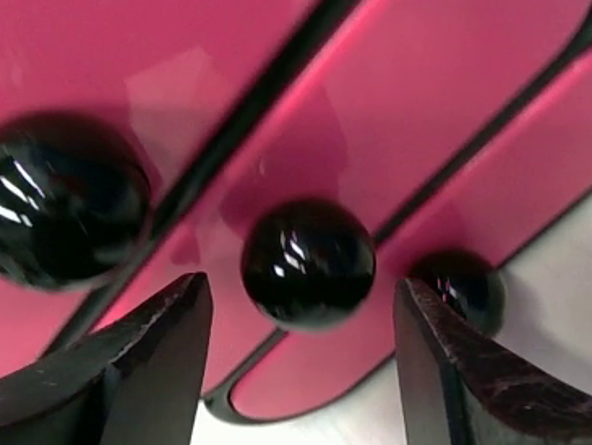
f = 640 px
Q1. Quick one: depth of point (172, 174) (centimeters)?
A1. About 12.8 centimeters

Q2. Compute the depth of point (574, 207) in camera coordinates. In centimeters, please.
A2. About 19.8 centimeters

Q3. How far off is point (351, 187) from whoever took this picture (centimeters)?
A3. About 14.9 centimeters

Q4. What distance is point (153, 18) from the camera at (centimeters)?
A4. About 10.1 centimeters

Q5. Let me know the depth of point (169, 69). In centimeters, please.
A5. About 10.9 centimeters

